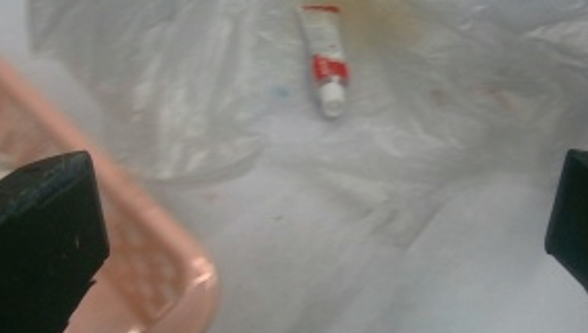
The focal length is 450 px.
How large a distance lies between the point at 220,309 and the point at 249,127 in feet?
0.372

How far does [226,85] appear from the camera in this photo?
288 millimetres

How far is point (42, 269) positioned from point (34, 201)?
10 mm

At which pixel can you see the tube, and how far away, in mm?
(326, 48), 304 mm

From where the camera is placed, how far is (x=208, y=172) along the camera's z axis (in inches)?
9.41

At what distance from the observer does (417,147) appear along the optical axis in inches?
10.46

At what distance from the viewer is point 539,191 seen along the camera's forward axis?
25.1cm

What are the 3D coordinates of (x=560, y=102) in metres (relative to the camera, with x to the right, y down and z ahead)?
(0.185, -0.045, 0.310)

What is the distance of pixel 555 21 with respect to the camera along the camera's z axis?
1.236 ft

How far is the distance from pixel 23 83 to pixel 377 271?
0.159m

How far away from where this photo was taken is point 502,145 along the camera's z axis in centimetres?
27.4

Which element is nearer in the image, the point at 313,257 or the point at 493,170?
the point at 313,257

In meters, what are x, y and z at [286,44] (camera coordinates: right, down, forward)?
(-0.005, -0.086, 0.326)

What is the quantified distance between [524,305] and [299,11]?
0.849 ft

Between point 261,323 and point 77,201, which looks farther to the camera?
point 261,323

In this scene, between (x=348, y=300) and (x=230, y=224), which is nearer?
(x=348, y=300)

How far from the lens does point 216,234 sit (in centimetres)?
21.3

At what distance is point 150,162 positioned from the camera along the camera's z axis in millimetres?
239
